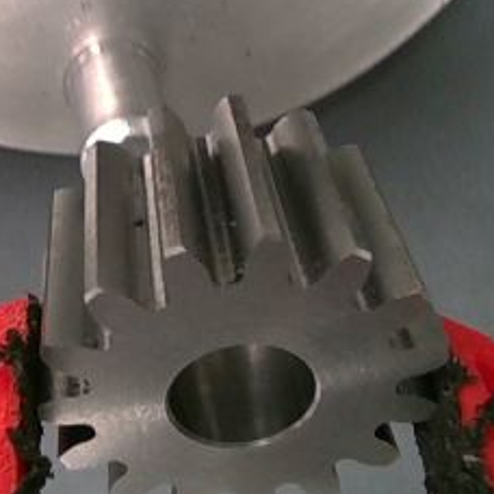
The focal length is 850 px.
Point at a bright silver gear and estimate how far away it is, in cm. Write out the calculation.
Pixel: (245, 330)
Endpoints: (46, 304), (427, 304)
Span in the image = 427 - 46 = 381 px
Actual span ≈ 3.7 cm
Distance = focal length · actual span / span in the image = 850 · 3.7 / 381 = 8.3 cm
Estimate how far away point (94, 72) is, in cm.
12.9
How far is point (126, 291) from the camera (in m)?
0.077
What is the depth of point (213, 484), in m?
0.092
